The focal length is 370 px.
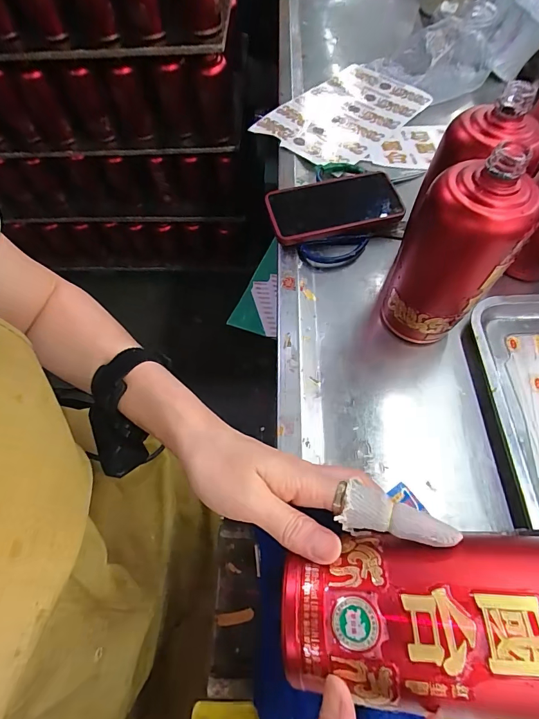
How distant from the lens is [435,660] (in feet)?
0.554

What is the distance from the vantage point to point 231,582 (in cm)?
27.8

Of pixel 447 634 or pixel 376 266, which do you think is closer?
pixel 447 634

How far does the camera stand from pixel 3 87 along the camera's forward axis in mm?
826

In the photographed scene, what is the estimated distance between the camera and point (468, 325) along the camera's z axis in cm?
39.4

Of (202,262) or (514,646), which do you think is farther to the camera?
(202,262)

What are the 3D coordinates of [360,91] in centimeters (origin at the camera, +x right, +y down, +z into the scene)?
(16.8, -49.5, 67.6)

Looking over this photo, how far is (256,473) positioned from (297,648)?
0.306 ft

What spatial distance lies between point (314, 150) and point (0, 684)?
656mm

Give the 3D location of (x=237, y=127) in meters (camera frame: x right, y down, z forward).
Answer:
(-0.078, -0.573, 0.900)

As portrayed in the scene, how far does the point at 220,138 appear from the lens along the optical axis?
907 mm

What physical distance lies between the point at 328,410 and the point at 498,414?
0.157 metres

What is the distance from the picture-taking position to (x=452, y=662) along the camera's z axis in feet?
0.549

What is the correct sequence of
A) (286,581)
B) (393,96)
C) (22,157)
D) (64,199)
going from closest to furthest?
(286,581)
(393,96)
(22,157)
(64,199)

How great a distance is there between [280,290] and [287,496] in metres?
0.265

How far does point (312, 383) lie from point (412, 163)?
41.6 centimetres

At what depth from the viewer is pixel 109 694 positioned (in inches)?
10.82

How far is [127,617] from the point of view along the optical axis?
28.0 centimetres

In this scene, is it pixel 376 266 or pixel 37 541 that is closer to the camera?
pixel 37 541

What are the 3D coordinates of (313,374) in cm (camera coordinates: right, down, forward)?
(4.6, 1.6, 37.9)

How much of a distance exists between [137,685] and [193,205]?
1082 mm

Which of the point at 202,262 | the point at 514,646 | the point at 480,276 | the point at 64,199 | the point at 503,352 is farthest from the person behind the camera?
the point at 202,262

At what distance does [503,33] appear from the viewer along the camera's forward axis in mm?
733
